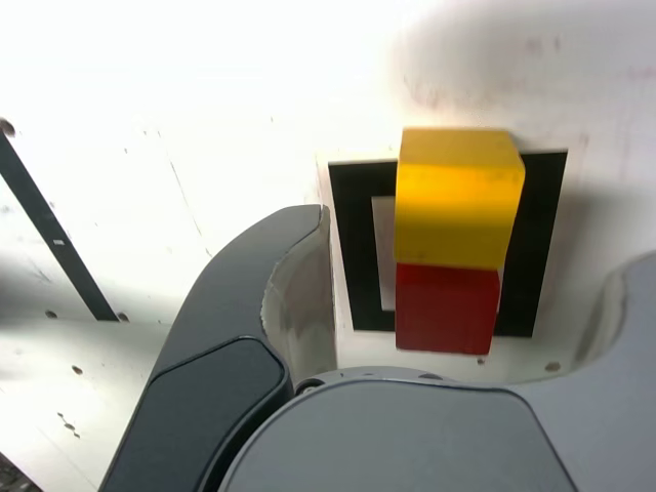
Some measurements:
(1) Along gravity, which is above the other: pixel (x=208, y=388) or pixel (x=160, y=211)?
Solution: Pixel (x=208, y=388)
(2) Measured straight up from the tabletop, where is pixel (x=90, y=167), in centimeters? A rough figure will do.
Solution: 0 cm
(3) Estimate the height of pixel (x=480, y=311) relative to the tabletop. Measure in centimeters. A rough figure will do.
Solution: 5 cm
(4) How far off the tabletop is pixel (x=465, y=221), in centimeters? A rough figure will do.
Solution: 5 cm
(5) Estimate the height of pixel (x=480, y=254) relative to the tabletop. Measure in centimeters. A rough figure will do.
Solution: 5 cm
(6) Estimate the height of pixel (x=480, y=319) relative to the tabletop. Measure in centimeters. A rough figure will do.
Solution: 5 cm
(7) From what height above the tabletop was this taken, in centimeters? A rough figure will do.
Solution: 17 cm
